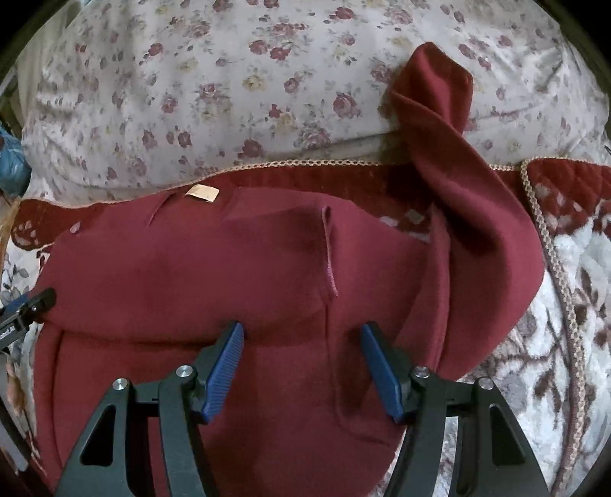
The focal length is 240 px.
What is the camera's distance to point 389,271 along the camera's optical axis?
0.133 m

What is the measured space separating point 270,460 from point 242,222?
0.159 metres

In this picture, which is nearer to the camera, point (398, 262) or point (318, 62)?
point (398, 262)

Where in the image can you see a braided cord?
(550, 244)

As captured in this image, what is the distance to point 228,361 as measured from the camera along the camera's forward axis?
9.0cm

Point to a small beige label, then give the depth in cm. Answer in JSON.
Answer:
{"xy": [202, 192], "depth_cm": 21.7}

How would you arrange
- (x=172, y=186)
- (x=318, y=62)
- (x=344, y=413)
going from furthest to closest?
(x=172, y=186) → (x=318, y=62) → (x=344, y=413)

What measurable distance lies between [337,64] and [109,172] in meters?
0.372

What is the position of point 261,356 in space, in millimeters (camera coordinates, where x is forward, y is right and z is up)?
(112, -20, -48)

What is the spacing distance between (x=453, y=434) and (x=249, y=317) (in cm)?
13.1

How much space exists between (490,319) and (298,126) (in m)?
0.240

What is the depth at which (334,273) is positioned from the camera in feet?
0.428

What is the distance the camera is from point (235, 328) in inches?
4.22

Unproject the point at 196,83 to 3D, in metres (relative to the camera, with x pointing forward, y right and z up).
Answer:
(0.199, -0.127, 0.217)

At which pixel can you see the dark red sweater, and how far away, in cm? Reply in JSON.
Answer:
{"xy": [237, 275], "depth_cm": 14.0}

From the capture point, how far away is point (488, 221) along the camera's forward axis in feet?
0.342

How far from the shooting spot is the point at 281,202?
0.635 feet

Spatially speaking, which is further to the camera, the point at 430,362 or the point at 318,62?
the point at 318,62

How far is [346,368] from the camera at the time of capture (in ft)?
0.332

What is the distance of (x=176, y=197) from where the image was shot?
235 mm
